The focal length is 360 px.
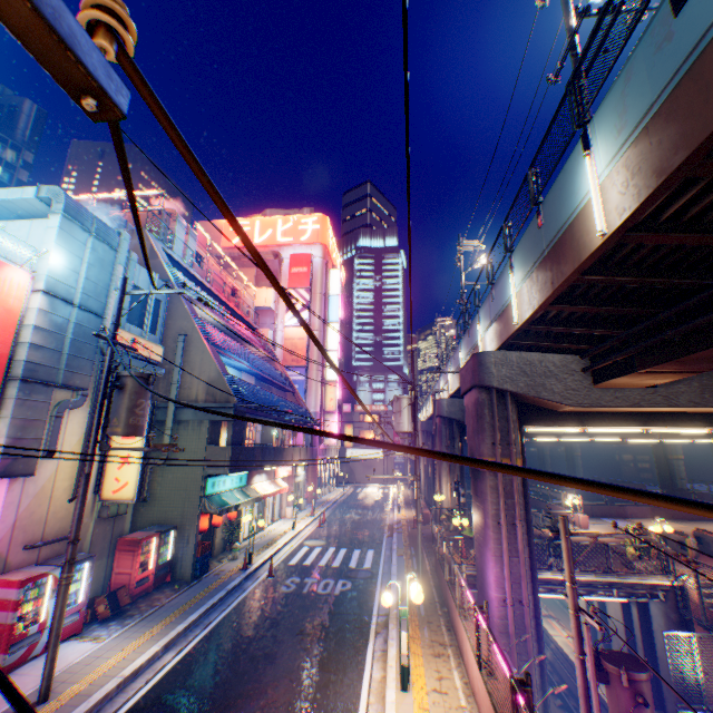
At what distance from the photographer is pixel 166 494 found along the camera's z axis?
15695mm

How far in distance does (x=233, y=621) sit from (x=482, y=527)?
9.48 metres

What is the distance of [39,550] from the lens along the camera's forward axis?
10.3 m

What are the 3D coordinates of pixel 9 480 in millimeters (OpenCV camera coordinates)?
(-9240, 3307, 9492)

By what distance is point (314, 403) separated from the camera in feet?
124

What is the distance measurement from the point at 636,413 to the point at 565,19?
13623 mm

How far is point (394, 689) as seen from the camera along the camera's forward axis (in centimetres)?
825

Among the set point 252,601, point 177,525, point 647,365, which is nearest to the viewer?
point 647,365

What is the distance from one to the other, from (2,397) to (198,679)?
28.4 feet

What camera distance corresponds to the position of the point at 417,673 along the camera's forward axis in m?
8.83

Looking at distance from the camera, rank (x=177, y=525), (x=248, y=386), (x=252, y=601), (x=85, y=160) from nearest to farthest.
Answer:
(x=252, y=601)
(x=177, y=525)
(x=248, y=386)
(x=85, y=160)

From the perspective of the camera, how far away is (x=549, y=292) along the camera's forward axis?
9.25m

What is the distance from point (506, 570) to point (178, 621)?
11.0 metres

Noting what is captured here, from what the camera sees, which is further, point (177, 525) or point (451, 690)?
point (177, 525)

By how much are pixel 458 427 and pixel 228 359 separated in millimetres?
17768

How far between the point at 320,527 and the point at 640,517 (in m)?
25.9

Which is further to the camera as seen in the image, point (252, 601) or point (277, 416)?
point (277, 416)

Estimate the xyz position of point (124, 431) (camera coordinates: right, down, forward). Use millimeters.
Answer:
(-5660, 1833, 8688)

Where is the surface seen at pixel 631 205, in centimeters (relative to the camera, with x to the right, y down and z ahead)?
(465, -256, 604)

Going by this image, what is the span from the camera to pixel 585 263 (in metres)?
7.69

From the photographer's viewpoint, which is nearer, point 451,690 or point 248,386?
point 451,690

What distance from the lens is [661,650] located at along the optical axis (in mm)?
15844

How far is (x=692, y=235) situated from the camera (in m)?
6.52
